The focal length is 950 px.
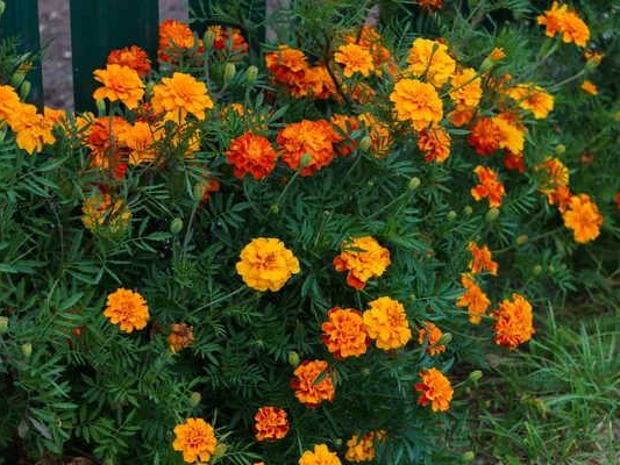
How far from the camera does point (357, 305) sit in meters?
2.28

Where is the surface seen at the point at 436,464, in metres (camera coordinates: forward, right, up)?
(2.36, 0.32, -0.58)

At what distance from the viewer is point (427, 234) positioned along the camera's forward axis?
8.51ft

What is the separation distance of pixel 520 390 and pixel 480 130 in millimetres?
799

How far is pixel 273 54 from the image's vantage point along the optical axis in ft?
8.15

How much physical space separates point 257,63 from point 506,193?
0.93 m

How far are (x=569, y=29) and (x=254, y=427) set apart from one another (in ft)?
4.93

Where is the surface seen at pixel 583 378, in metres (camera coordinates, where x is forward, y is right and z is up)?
(2.81, 0.81, -0.43)

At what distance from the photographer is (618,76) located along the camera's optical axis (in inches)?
136

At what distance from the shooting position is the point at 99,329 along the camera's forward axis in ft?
6.53

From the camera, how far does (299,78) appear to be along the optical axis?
2473 millimetres

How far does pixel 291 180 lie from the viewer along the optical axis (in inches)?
81.3

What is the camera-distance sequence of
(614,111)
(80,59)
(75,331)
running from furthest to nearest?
(614,111)
(80,59)
(75,331)

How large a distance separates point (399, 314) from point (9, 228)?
2.78 feet

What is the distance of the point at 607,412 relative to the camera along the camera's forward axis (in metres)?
2.76

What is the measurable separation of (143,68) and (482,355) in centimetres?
125

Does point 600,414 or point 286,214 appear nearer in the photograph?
point 286,214

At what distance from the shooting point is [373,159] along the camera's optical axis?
2260mm

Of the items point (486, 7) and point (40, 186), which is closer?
point (40, 186)

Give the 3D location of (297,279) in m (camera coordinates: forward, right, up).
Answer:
(2.20, -0.03, -0.11)

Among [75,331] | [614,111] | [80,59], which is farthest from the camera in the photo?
[614,111]

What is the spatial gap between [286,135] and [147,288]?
0.47m
